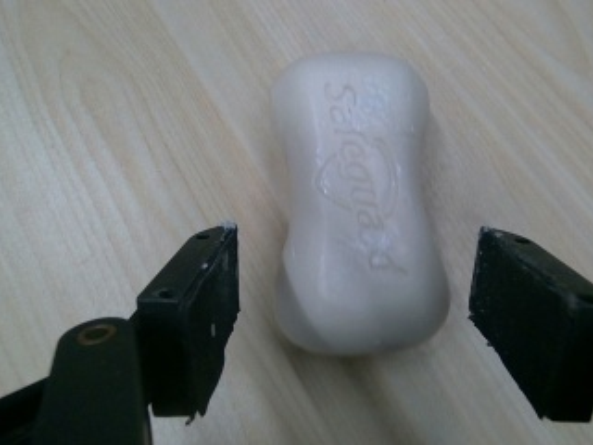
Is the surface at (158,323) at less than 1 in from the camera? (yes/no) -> no
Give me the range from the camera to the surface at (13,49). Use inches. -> about 6.1 in
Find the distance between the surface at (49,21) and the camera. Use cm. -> about 15.7 cm
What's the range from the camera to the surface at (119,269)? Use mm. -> about 139 mm
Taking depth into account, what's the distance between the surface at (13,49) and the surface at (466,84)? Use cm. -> about 17.2 cm
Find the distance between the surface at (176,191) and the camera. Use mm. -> about 144 mm
